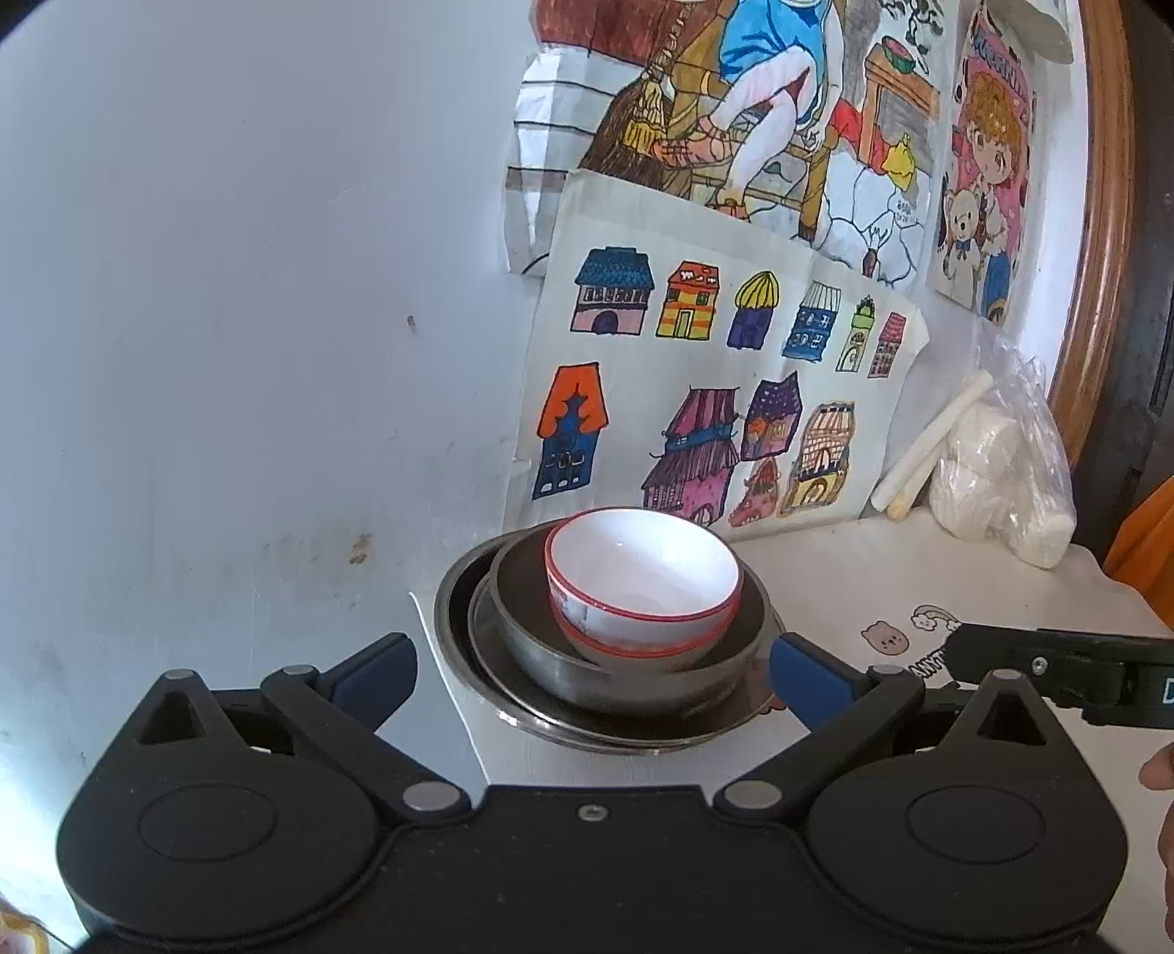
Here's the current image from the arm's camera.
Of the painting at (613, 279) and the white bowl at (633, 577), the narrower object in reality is the painting.
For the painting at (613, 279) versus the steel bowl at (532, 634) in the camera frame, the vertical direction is up.
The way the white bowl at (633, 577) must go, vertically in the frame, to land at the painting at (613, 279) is up.
